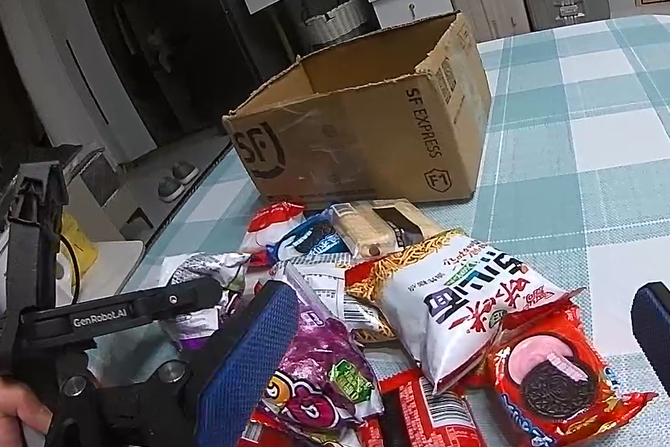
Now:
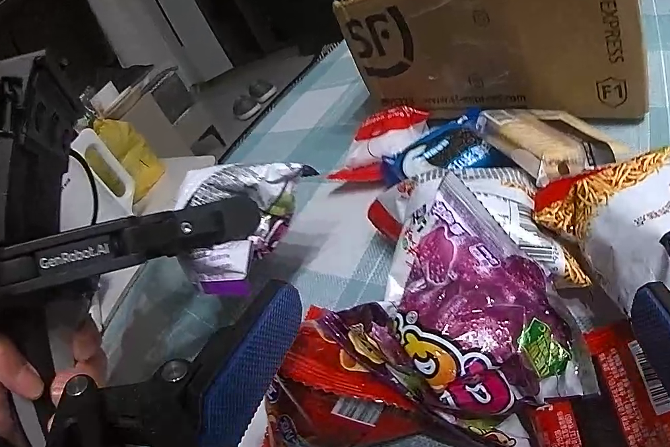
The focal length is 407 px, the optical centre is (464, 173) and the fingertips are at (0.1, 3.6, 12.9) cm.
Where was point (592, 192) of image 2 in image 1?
[383, 269]
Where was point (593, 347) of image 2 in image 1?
[397, 381]
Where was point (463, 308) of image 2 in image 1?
[294, 353]
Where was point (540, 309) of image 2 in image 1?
[351, 354]
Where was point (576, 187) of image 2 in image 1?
[374, 266]
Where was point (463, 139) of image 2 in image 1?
[322, 229]
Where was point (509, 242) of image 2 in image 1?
[325, 309]
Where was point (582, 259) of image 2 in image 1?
[384, 318]
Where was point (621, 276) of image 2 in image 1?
[404, 329]
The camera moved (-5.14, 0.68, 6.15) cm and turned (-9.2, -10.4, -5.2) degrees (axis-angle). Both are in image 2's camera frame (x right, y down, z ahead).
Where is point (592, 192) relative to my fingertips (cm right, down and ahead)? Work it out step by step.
Same point in image 1: (383, 269)
Lens distortion: small
Corrected for the turn = (383, 269) rotated by (9.2, 10.4, 5.2) degrees = (454, 197)
Parallax in x = 454 - 592 = -138 px
Pixels from centre = 454 - 464 = -10 px
Depth = (focal length × move right - pixels from centre × move ahead) / parallax = (407 × (-5.14) - (-10) × 6.15) / (-138) = (-2091.98 - (-61.5)) / (-138) = -2030.48 / (-138) = 14.7 cm
Right of the camera ≈ 4.8 cm
Down from the camera ≈ 0.7 cm
From the fingertips = (right, down, depth) - fingertips = (4.8, 0.7, 14.7) - (0.1, 3.6, 12.9) = (4.7, -2.9, 1.8) cm
Between the fingers? no
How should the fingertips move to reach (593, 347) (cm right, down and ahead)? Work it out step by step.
Same point in image 1: (397, 381)
Lens distortion: too large to triangulate
Depth ≈ 12.6 cm
Right of the camera ≈ 4.4 cm
Down from the camera ≈ 6.0 cm
From the fingertips = (right, down, depth) - fingertips = (4.4, 6.0, 12.6) - (0.1, 3.6, 12.9) = (4.3, 2.4, -0.3) cm
Between the fingers? no
